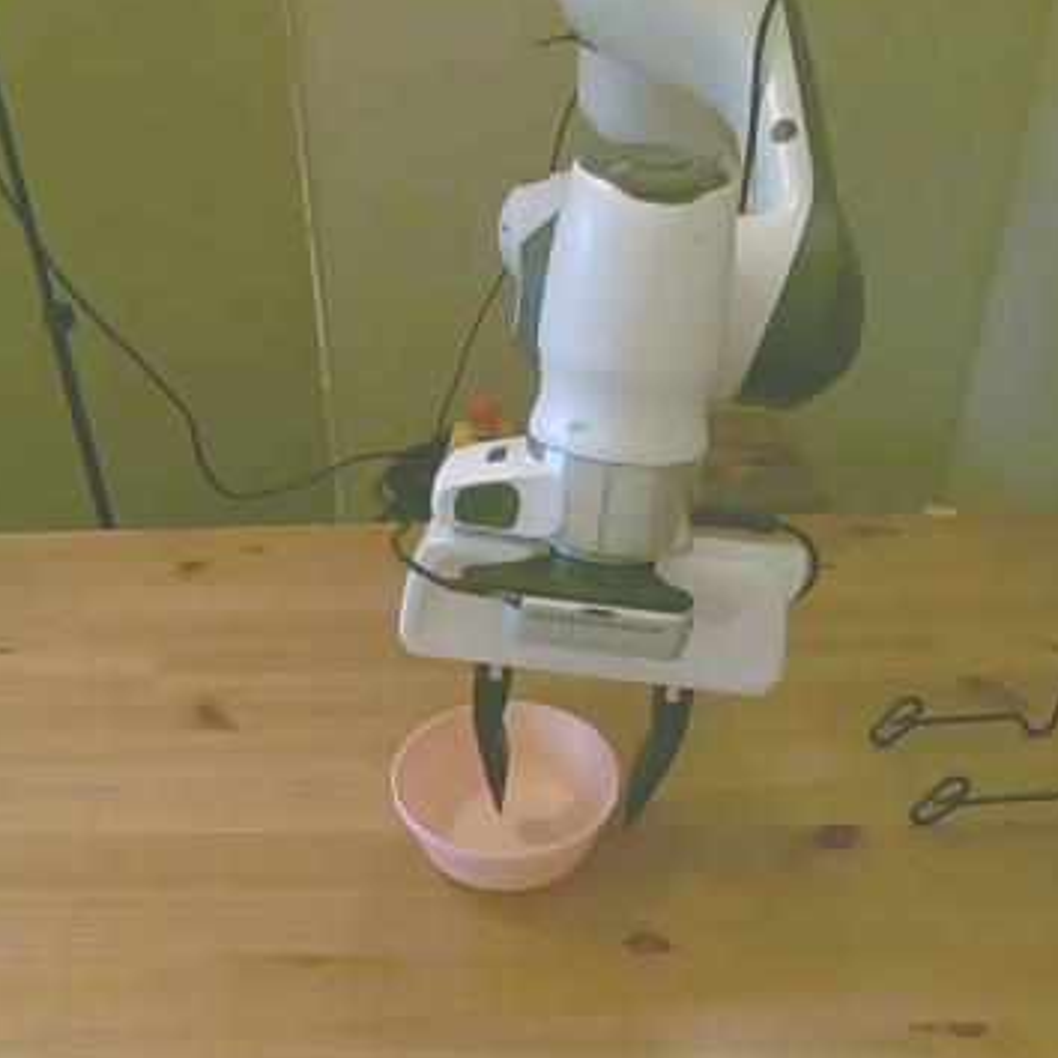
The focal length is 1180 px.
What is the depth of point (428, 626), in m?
0.613
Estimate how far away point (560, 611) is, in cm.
60.1
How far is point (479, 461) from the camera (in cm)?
59.2
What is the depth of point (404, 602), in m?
0.607
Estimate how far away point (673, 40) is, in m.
0.670
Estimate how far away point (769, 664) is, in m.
0.598
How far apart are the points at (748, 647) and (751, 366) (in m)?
0.143
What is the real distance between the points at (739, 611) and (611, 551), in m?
0.080
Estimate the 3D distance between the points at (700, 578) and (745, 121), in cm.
27.3
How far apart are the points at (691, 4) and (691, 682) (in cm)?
37.2
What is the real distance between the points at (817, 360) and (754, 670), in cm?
16.0
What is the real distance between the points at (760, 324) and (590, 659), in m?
0.188
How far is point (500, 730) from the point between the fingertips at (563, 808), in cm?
6.6
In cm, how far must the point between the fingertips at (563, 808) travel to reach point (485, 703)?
8.4
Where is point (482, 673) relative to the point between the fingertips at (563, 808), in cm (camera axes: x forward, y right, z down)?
-4.2, -4.7, -7.9
